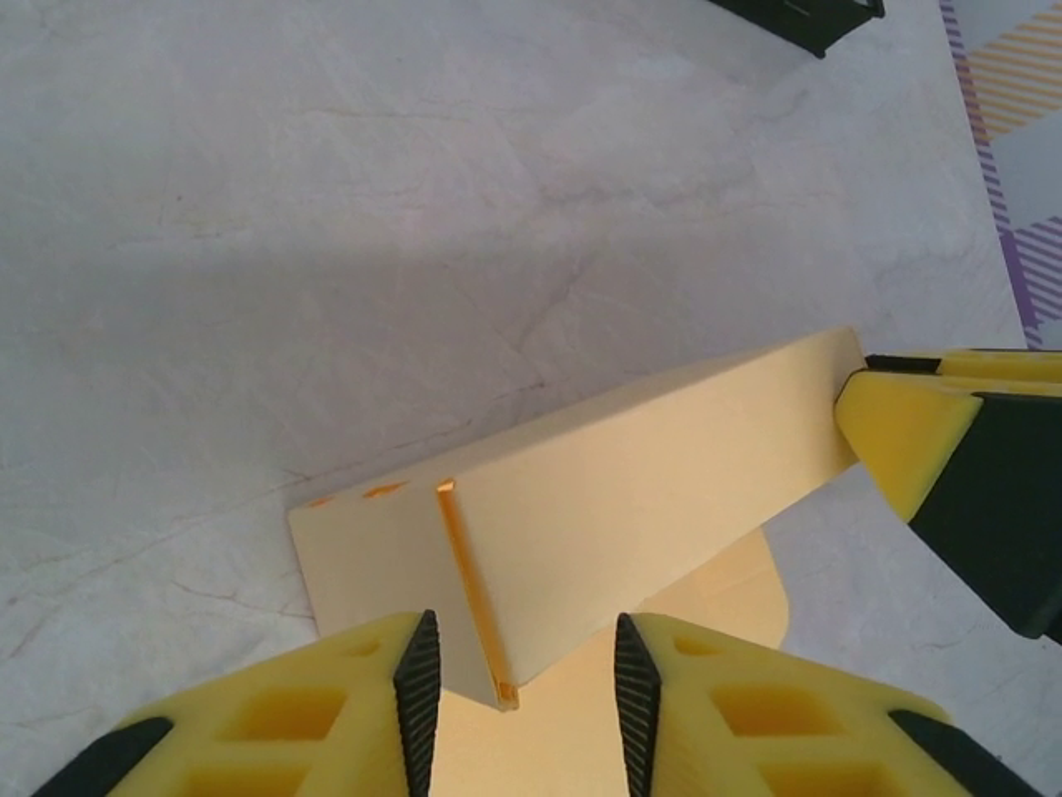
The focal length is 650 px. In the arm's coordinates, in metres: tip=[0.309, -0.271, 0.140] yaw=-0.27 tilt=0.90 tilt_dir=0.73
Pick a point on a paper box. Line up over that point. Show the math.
Paper box: at (614, 490)
Going straight down, the gripper lands at: (439, 635)
Gap right in the picture ≈ 0.034 m
Gap up in the picture ≈ 0.026 m
Picture right, in the arm's axes = (cos(yaw), sin(yaw)) = (cos(-0.27), sin(-0.27)) = (0.964, -0.267)
Picture up, in the arm's axes = (-sin(yaw), cos(yaw)) = (0.267, 0.964)
Move = gap right × picture right + gap up × picture up = 0.034 × (0.964, -0.267) + 0.026 × (0.267, 0.964) = (0.040, 0.016) m
Goal = tip + move = (0.309, -0.271) + (0.040, 0.016) = (0.349, -0.255) m
Distance to move = √(0.040² + 0.016²) = 0.043 m
Lined up already (within 0.02 m)? 0.043 ≥ 0.02, so no
